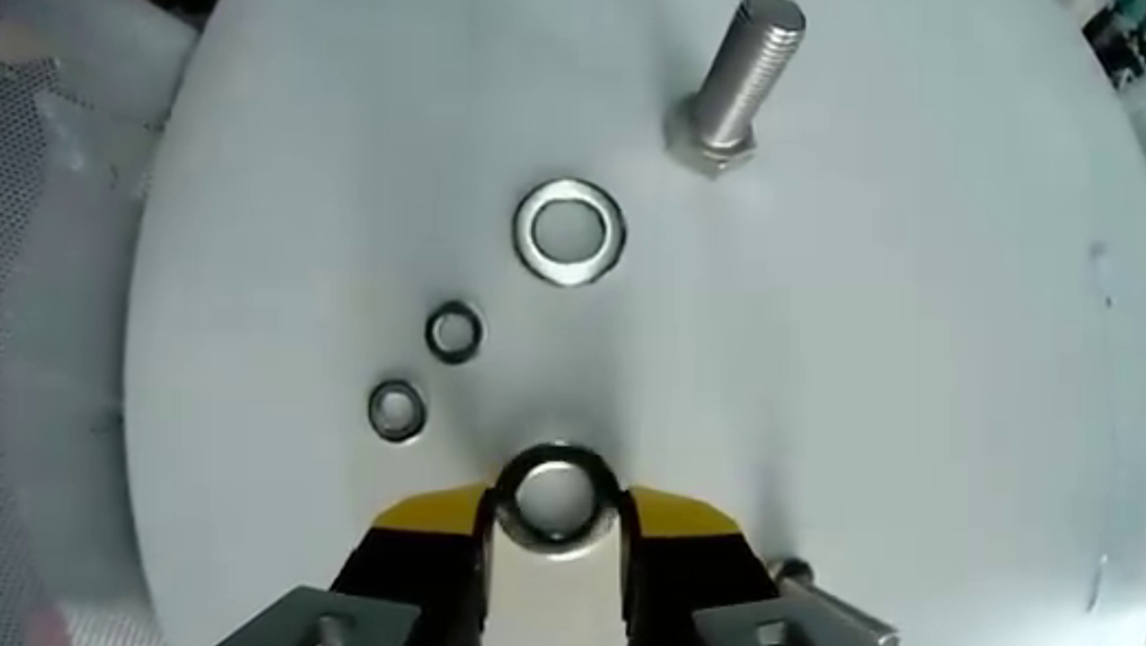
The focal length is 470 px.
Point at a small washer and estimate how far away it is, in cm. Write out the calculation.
Position in the image: (455, 313)
Endpoints: (455, 302), (455, 363)
Size in pixels = 363 - 302 = 61 px
Real size ≈ 1.8 cm
Depth = focal length * real size / size in pixels = 470 * 1.8 / 61 = 13.9 cm
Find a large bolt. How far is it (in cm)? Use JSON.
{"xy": [708, 126], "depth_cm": 13.3}
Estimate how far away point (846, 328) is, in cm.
13.5
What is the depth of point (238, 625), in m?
0.108
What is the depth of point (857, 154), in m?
0.153
